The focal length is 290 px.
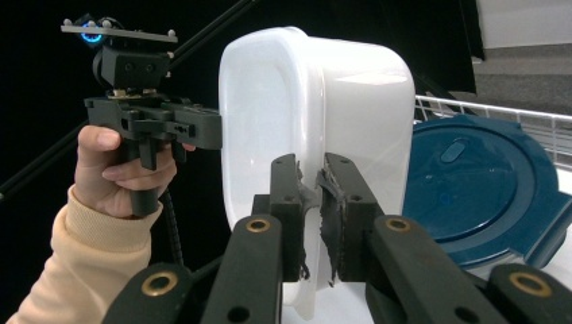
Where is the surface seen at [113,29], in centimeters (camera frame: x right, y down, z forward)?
(-13.7, -10.7, 23.2)

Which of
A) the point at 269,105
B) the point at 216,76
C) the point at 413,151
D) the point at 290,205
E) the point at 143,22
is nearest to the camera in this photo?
the point at 290,205

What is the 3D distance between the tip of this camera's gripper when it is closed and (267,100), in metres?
0.060

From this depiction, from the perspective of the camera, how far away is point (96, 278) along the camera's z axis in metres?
0.302

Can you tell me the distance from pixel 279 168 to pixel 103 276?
0.304m

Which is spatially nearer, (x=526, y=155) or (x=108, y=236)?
(x=526, y=155)

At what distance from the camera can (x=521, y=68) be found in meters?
1.481

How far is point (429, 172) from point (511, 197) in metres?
0.057

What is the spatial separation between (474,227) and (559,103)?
1.533 metres

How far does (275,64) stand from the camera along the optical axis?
13.4 cm

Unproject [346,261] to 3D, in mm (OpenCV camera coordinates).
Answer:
(16, 26, 78)

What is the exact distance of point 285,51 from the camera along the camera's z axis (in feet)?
0.399

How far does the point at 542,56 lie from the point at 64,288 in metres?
2.020

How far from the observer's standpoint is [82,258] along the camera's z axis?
28.9cm

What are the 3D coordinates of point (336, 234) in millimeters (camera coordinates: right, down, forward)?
(15, 20, 82)

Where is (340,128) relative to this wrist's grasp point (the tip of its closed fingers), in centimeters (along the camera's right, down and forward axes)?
(1.5, -2.3, 1.2)

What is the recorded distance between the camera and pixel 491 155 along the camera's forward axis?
0.698ft

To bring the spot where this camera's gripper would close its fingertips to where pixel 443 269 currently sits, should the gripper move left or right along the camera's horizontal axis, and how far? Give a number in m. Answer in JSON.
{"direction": "right", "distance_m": 0.020}

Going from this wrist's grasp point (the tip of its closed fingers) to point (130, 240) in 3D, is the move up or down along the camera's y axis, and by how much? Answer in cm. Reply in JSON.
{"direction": "down", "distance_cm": 7.4}

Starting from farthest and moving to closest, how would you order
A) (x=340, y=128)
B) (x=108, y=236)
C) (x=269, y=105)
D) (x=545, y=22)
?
1. (x=545, y=22)
2. (x=108, y=236)
3. (x=269, y=105)
4. (x=340, y=128)

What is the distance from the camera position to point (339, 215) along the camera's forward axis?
3.20 inches

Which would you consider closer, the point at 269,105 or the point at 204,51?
the point at 269,105

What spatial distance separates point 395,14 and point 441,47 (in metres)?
0.247

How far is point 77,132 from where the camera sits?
0.940m

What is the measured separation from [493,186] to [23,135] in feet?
3.813

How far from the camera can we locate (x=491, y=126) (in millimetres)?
231

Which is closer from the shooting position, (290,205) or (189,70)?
(290,205)
